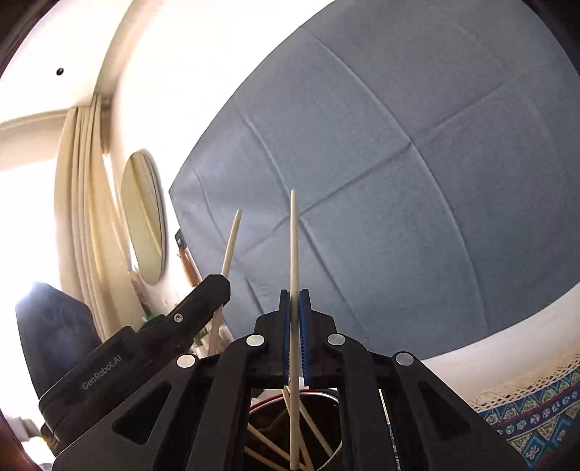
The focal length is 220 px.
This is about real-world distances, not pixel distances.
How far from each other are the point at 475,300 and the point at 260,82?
20.20 inches

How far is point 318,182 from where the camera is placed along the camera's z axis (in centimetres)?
32.9

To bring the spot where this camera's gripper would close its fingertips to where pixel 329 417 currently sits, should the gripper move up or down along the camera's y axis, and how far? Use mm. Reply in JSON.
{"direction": "down", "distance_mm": 99}

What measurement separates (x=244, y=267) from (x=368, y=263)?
26.7 cm

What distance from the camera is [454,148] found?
0.203m

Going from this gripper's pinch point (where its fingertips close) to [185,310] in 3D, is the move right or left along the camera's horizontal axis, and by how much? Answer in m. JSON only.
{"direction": "left", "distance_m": 0.060}

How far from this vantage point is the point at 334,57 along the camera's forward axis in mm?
257

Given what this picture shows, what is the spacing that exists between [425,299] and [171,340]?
307 millimetres

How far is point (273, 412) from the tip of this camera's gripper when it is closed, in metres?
0.106

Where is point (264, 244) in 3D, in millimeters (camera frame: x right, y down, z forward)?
(-46, 7, 419)

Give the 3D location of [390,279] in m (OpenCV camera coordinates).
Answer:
(0.145, 0.055, 0.293)

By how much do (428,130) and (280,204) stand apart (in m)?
0.261

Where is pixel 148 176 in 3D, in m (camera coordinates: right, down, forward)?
(-0.514, -0.236, 0.671)

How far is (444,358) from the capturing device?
254mm

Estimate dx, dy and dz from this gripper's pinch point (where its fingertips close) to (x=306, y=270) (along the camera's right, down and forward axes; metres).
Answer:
(0.028, 0.013, 0.246)

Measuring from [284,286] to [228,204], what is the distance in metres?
0.208

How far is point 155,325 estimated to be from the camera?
0.305ft

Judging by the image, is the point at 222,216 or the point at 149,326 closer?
the point at 149,326

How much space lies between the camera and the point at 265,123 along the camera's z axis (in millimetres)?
361

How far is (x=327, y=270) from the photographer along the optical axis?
13.83 inches

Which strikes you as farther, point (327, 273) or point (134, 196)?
point (134, 196)

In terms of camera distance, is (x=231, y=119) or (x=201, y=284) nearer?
(x=201, y=284)

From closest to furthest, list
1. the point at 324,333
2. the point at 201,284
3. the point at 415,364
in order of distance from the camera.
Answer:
1. the point at 415,364
2. the point at 324,333
3. the point at 201,284

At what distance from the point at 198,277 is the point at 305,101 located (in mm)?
529

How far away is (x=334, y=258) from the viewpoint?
339mm

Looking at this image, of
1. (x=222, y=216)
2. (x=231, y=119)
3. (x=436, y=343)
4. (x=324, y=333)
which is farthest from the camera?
(x=222, y=216)

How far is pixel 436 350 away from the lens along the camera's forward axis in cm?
26.5
